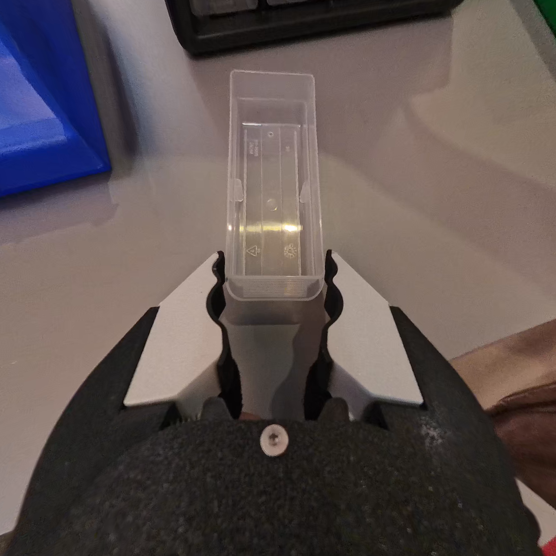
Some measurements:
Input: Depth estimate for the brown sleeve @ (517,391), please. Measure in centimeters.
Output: Around 21.6 centimeters.
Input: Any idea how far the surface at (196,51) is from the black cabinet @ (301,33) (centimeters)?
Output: About 9.1 centimeters.
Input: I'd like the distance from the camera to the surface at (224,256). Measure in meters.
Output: The depth is 0.132 meters.
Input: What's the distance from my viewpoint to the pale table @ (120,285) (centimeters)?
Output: 16.1 centimeters.
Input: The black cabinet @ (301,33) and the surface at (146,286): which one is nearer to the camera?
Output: Pretty sure it's the surface at (146,286).
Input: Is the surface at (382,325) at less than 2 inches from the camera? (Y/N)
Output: N
